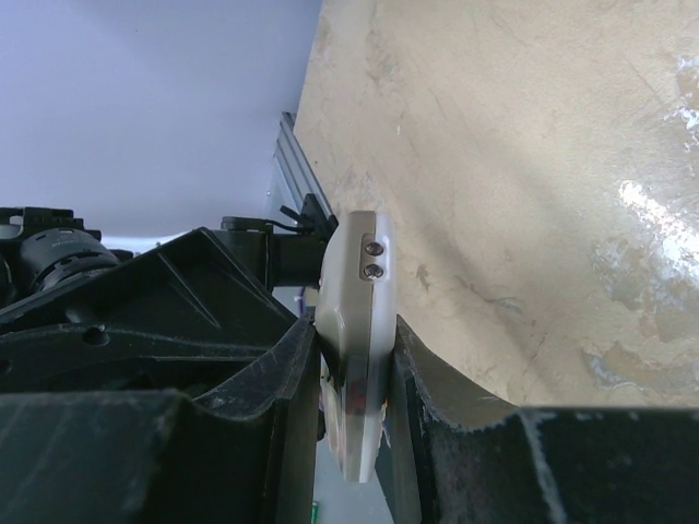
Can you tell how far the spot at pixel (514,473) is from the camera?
1.5 inches
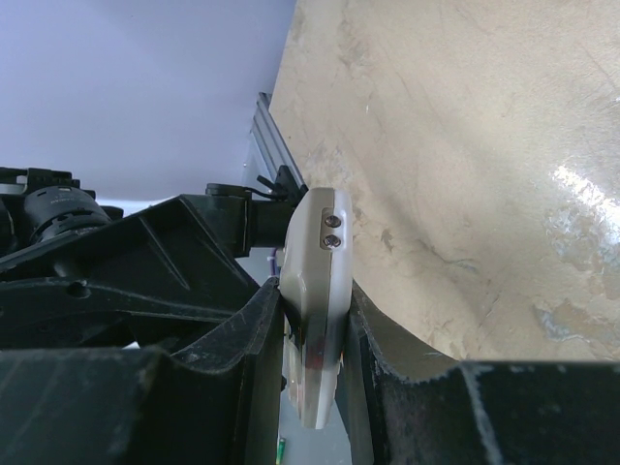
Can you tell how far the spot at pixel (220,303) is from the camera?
6.4 inches
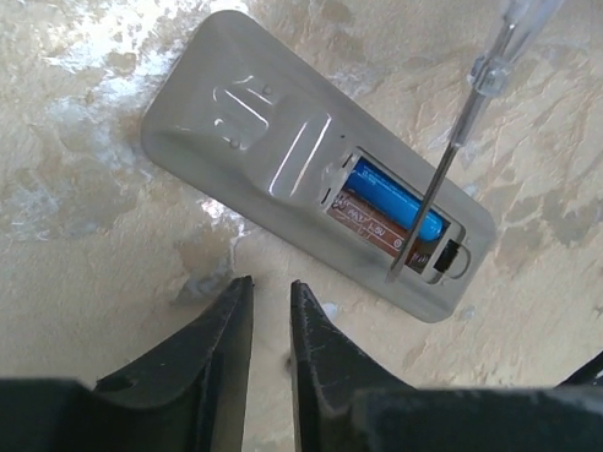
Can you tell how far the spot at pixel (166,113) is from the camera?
5.0 inches
